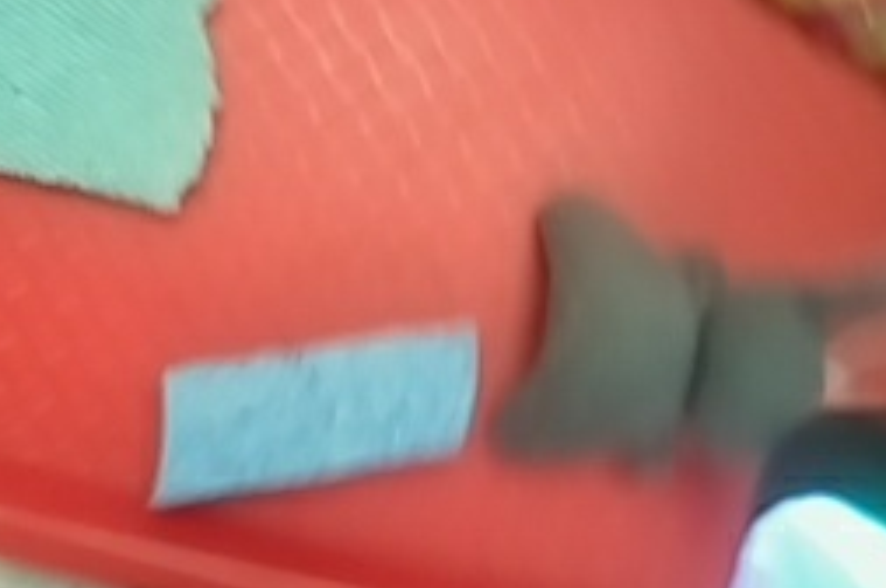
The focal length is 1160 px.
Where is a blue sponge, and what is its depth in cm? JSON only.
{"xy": [372, 404], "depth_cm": 23.7}
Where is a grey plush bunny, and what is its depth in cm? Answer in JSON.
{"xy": [660, 351], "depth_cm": 23.0}
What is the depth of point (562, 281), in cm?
24.2
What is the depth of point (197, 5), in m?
0.261
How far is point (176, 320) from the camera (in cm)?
25.7
